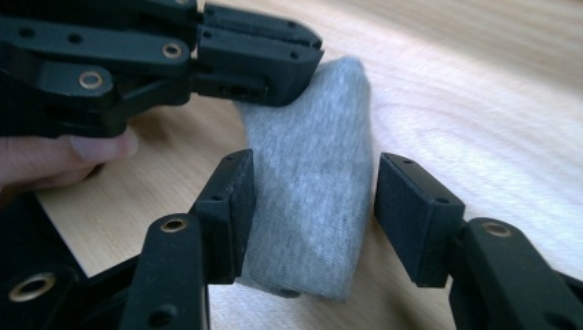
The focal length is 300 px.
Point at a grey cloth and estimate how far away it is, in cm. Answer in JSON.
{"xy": [308, 136], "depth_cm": 9.6}
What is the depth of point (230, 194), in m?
0.069
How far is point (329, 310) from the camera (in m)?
0.105
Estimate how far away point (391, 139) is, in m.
0.122
